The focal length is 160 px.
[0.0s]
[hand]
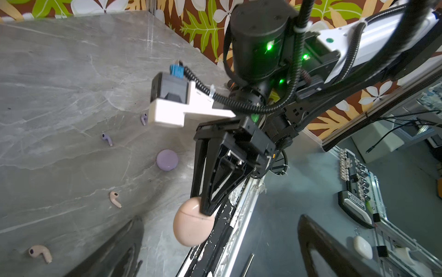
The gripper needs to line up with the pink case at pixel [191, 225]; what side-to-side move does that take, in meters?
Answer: 0.031 meters to the left
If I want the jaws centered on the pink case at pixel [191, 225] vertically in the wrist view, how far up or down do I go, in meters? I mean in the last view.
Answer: 0.069 meters down
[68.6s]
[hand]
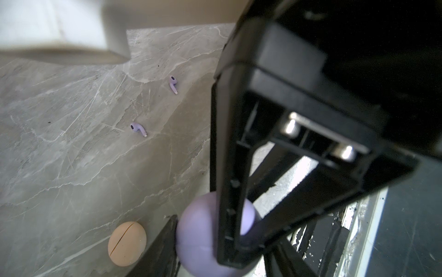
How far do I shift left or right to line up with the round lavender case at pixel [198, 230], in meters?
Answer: 0.011 meters to the left
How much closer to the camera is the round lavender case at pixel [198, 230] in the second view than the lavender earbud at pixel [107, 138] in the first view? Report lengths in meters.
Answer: 0.275 meters
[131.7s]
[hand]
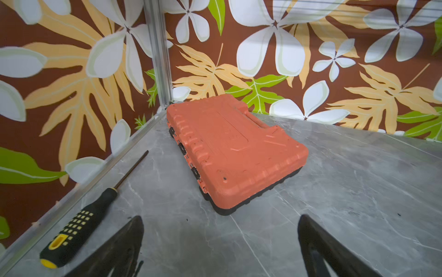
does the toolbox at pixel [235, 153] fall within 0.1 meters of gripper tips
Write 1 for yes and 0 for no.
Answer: 0
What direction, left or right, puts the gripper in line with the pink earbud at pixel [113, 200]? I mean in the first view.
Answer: left
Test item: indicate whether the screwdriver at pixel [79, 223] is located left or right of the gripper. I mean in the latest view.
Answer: left
